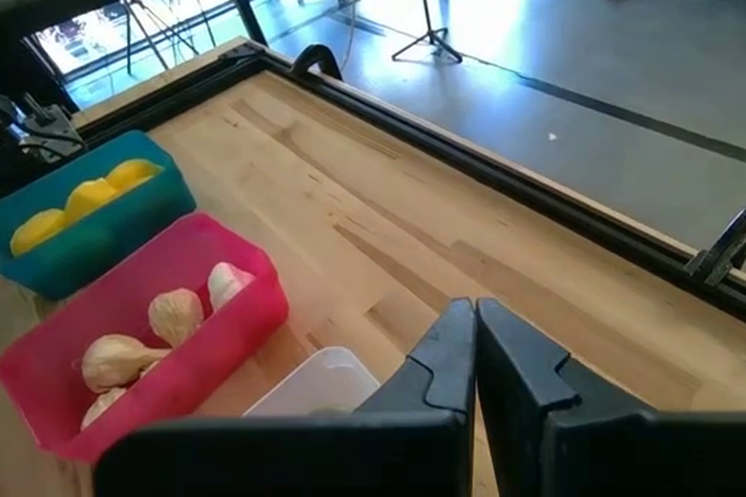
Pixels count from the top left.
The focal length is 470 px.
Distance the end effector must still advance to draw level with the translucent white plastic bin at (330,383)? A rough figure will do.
16 cm.
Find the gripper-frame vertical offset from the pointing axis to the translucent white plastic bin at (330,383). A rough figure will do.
Down: 14 cm.
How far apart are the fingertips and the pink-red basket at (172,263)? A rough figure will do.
41 cm.
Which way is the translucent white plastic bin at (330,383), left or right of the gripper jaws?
Left.
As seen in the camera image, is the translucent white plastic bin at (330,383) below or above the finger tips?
Below.
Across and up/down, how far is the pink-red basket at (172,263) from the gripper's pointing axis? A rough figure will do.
Left: 25 cm and down: 12 cm.
